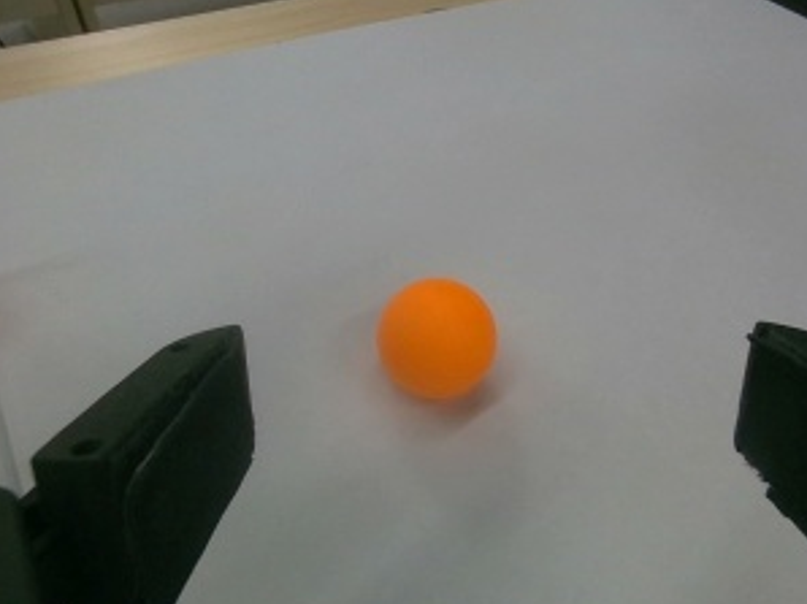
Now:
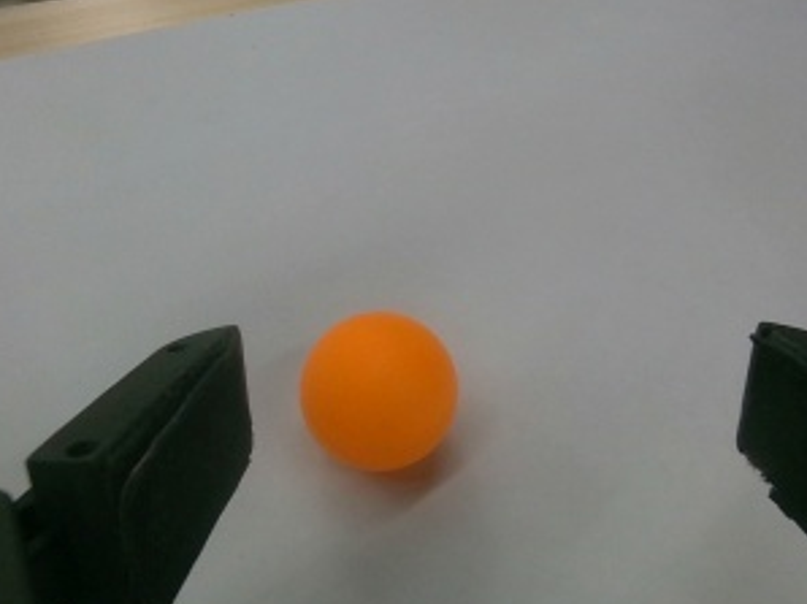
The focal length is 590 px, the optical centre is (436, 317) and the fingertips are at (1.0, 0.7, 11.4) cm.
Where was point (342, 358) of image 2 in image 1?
[411, 311]
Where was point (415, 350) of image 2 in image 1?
[466, 307]
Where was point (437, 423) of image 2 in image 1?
[480, 366]
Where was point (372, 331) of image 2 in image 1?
[432, 293]
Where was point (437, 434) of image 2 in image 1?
[480, 373]
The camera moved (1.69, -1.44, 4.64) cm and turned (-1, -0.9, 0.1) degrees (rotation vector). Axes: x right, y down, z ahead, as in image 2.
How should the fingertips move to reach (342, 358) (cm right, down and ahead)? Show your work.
Match in image 1: (411, 311)
Lens distortion: small
With the camera's turn undone = (411, 311) rotated by (1, 0.9, -0.1) degrees = (420, 301)
Parallax in x = 420 − 342 = 78 px
Pixels from centre = 420 − 436 = -16 px
Depth = (focal length × move right − pixels from centre × move ahead) ÷ parallax = (590 × 1.69 − (-16) × 4.64) ÷ 78 = (997.1 − (-74.24)) ÷ 78 = 1071.34 ÷ 78 = 13.7 cm
Right of the camera = (x − centre x) × depth ÷ focal length = (342 − 436) × 13.7 ÷ 590 = -2.2 cm
Down from the camera = (y − centre y) × depth ÷ focal length = (358 − 317) × 13.7 ÷ 590 = 1.0 cm
Offset = (right, down, depth) − fingertips = (-2.2, 1.0, 13.7) − (1.0, 0.7, 11.4) = (-3.2, 0.3, 2.3) cm
Between the fingers? no
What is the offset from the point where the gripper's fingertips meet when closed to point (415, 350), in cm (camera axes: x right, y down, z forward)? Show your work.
Match in image 1: (466, 307)
Lens distortion: small
With the camera's turn undone = (466, 307) rotated by (1, 0.9, -0.1) degrees = (475, 297)
Parallax in x = 475 − 415 = 60 px
Pixels from centre = 475 − 436 = 39 px
Depth = (focal length × move right − pixels from centre × move ahead) ÷ parallax = (590 × 1.69 − 39 × 4.64) ÷ 60 = (997.1 − 180.96) ÷ 60 = 816.14 ÷ 60 = 13.6 cm
Right of the camera = (x − centre x) × depth ÷ focal length = (415 − 436) × 13.6 ÷ 590 = -0.5 cm
Down from the camera = (y − centre y) × depth ÷ focal length = (350 − 317) × 13.6 ÷ 590 = 0.8 cm
Offset = (right, down, depth) − fingertips = (-0.5, 0.8, 13.6) − (1.0, 0.7, 11.4) = (-1.5, 0.1, 2.2) cm
Between the fingers? no
